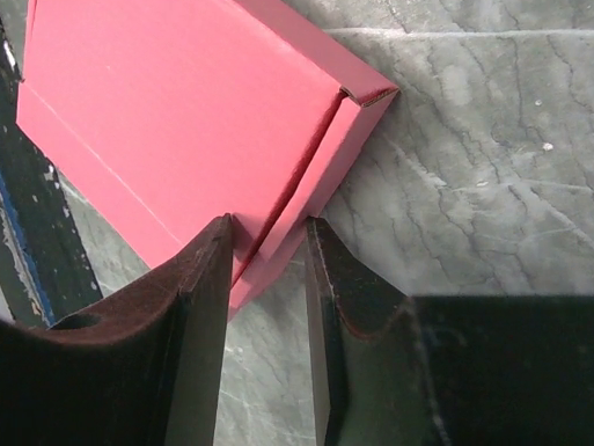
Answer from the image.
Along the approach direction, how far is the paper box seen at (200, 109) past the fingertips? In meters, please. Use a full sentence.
The paper box seen at (200, 109) lies ahead of the gripper tips, along the gripper axis, by 0.023 m.
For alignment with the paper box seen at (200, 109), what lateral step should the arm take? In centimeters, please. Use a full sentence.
Taken left-right from the claw, the paper box seen at (200, 109) is located 2.0 cm left.
